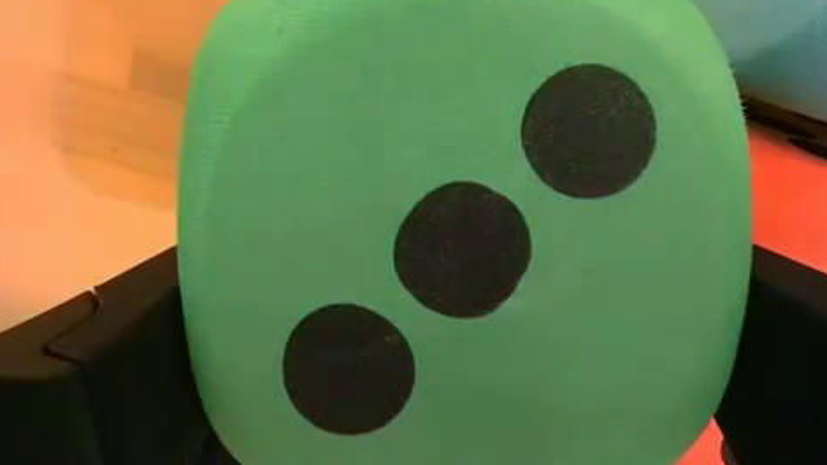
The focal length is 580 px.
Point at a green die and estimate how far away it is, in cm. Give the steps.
Position in the image: (466, 193)
Endpoints: (179, 210), (750, 210)
Apparent size = 750 - 179 = 571 px
Physical size ~ 7.2 cm
Depth = focal length * physical size / apparent size = 580 * 7.2 / 571 = 7.3 cm
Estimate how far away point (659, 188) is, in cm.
7.0
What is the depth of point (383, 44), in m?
0.067
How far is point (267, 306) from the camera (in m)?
0.072
